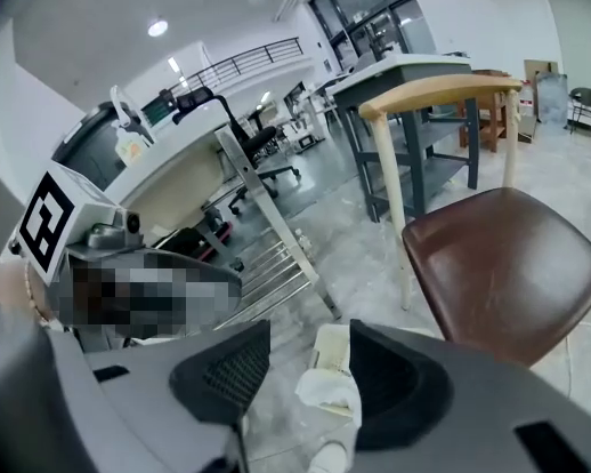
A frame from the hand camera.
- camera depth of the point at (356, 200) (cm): 100
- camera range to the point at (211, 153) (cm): 36
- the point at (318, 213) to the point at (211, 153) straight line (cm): 67
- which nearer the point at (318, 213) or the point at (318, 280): point at (318, 280)
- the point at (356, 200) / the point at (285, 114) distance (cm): 600
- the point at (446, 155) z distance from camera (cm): 83
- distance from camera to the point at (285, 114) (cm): 536
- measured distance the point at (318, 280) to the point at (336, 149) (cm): 161
